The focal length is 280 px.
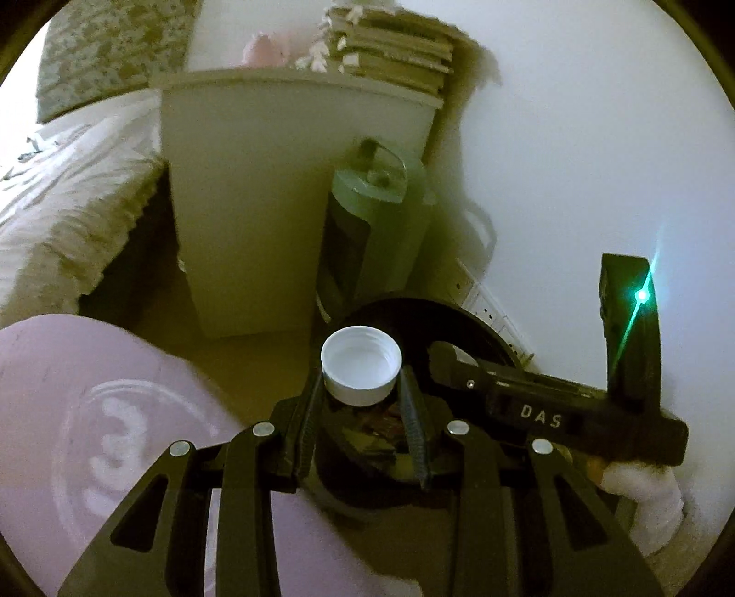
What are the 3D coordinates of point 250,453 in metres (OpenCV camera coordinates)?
(-0.031, 0.040, 0.066)

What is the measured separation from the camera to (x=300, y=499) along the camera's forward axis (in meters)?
0.131

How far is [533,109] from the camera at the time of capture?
33.7cm

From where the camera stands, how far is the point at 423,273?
706 mm

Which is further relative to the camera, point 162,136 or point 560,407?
point 162,136

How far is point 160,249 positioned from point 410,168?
1.100 m

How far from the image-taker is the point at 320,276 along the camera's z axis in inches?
25.55

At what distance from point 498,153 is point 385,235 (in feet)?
0.921

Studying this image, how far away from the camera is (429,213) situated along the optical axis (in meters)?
0.470

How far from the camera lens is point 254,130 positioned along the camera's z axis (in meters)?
0.436

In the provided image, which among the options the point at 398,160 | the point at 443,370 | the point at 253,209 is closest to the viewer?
the point at 443,370

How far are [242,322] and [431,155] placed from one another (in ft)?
2.281

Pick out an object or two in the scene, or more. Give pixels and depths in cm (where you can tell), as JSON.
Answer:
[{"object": "white bottle cap", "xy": [361, 368], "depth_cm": 12.0}, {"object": "round black bin", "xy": [432, 310], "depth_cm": 39.9}, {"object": "white bedside cabinet", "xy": [294, 207], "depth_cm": 58.9}, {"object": "bed", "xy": [69, 207]}, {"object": "printed number", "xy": [115, 436]}, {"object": "pale green cylinder", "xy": [368, 230], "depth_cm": 46.1}]

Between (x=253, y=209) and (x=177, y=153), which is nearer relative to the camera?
(x=177, y=153)

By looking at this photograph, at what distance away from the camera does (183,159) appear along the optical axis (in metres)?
0.419

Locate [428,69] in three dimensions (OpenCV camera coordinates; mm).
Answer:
(140, -505, 432)

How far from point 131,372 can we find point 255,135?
0.478 m

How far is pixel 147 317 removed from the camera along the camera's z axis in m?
0.766
